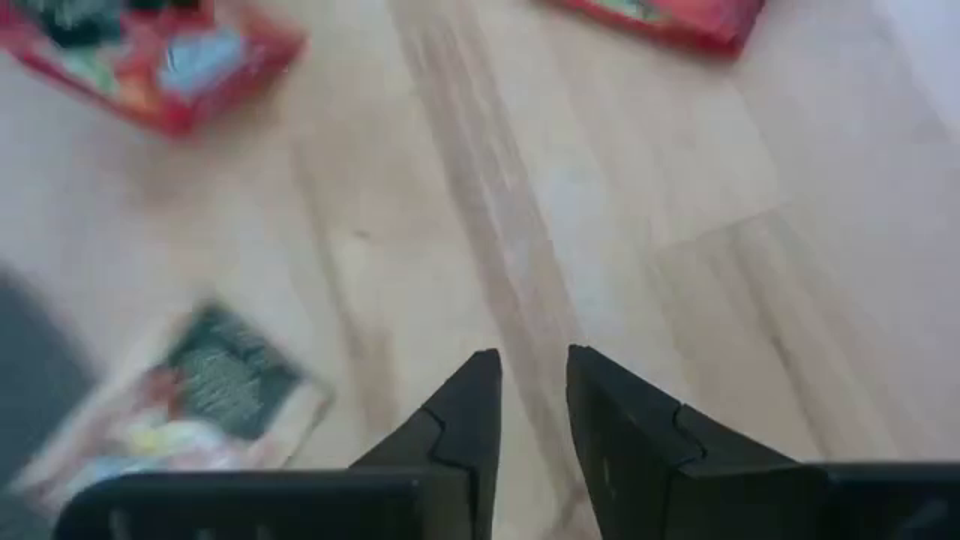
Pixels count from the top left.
How far forward must the end effector still travel before its fingertips draw level with the red sachet near (x=708, y=24)?
about 6.0 cm
In the image from the wrist camera, what shift lines the gripper up on the red sachet near (x=708, y=24)?
right 5.5 cm and up 7.6 cm
